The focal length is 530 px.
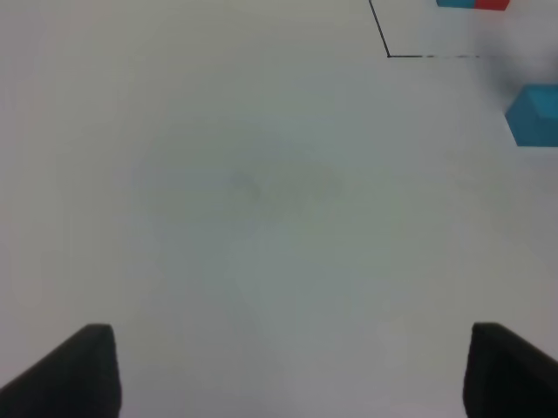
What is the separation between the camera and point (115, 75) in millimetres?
475

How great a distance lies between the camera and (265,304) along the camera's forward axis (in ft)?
1.17

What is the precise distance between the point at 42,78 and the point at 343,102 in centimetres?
26.5

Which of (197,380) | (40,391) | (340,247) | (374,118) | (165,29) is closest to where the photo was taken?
(40,391)

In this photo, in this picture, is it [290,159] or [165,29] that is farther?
[165,29]

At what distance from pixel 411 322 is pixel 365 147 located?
0.528ft

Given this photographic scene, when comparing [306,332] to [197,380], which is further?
[306,332]

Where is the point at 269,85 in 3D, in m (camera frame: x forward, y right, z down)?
(0.488, -0.013, -0.117)

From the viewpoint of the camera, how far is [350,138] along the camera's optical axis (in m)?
0.46

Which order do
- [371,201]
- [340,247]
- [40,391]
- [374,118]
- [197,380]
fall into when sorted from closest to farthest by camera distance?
[40,391], [197,380], [340,247], [371,201], [374,118]

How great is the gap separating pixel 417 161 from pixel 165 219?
21.5cm

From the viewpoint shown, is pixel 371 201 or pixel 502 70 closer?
pixel 371 201

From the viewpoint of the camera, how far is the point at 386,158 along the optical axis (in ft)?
1.47

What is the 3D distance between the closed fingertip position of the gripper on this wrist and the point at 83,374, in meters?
0.05

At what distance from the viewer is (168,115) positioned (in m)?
0.45

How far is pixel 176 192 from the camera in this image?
0.41 meters

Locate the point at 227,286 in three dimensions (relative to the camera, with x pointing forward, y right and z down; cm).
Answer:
(36.3, -3.9, 5.1)

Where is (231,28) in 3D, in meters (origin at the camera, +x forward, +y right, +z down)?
(0.531, -0.052, -0.184)

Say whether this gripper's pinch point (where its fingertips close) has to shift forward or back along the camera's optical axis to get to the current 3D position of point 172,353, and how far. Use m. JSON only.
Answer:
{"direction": "forward", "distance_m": 0.207}

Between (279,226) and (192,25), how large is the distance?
0.825 ft

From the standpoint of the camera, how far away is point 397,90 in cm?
50.1

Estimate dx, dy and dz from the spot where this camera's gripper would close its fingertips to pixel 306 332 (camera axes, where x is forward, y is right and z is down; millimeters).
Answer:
(225, 12, 49)

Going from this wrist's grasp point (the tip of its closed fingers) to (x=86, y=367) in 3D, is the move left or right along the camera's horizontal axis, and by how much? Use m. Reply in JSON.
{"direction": "left", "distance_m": 0.039}

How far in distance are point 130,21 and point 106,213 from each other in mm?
232

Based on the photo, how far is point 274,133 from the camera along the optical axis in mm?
452

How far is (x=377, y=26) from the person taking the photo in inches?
21.91

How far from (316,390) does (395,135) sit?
0.24 metres
